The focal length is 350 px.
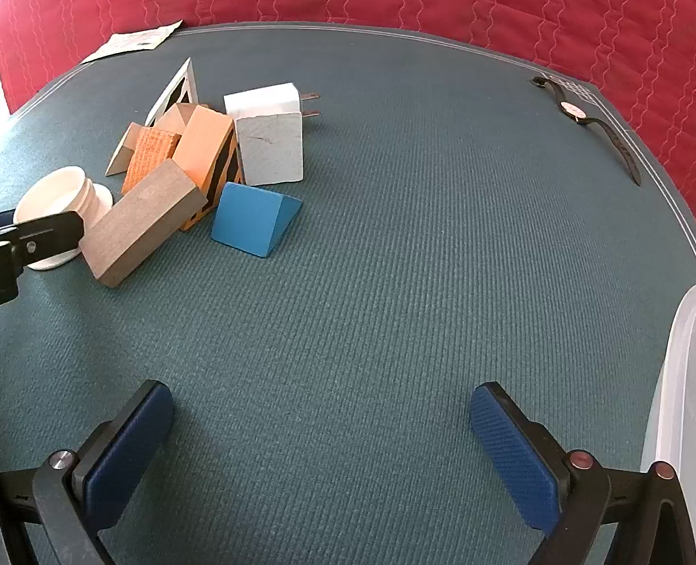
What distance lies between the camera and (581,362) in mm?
124

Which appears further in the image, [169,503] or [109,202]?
[109,202]

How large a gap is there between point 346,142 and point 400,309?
11.8cm

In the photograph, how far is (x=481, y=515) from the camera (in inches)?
3.54

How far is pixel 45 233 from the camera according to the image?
4.28 inches

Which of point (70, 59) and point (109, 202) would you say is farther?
point (70, 59)

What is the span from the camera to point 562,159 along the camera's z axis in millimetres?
219

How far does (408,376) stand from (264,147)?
4.64 inches

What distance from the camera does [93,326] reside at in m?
0.119

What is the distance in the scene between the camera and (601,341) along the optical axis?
0.131 meters

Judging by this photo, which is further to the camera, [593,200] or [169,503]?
[593,200]

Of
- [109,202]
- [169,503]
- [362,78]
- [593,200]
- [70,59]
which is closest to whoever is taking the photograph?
[169,503]

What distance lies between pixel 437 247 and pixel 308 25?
40.0cm

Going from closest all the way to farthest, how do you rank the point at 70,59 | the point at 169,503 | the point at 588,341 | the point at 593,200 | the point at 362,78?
the point at 169,503, the point at 588,341, the point at 593,200, the point at 362,78, the point at 70,59

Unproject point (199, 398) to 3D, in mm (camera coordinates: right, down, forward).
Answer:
(-50, 40, 108)

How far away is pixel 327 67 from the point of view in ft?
0.912

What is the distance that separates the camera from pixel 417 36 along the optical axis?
0.367 m

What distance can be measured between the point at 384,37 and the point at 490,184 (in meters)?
0.294

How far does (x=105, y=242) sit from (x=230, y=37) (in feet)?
1.197

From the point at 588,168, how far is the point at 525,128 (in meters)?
0.060

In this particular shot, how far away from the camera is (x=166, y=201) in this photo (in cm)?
12.9

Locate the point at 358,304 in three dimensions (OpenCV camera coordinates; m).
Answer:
(0.004, 0.008, 0.135)

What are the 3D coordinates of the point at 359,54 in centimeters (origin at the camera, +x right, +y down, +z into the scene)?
(1.6, -23.2, 30.5)
